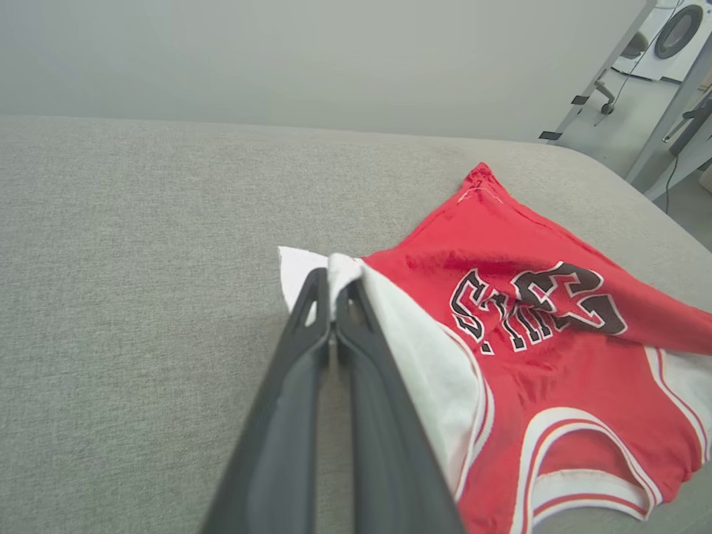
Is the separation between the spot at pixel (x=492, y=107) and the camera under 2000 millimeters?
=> Yes
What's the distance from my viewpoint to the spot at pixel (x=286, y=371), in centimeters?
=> 7.0 centimeters
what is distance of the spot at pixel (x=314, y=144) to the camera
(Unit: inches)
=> 16.5 inches
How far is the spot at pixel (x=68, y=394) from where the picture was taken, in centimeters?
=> 18.0 centimeters
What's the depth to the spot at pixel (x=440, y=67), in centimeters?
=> 67.8 centimeters
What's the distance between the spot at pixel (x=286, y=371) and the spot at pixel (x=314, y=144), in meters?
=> 0.388 meters
